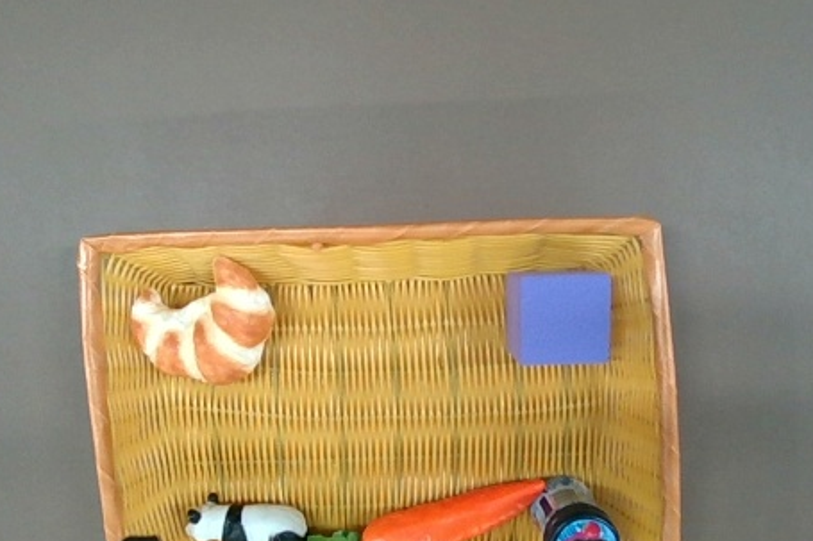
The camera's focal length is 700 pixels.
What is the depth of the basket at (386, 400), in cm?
48.0
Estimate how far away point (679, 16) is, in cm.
51.4
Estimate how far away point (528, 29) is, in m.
0.516
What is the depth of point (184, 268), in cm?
50.1
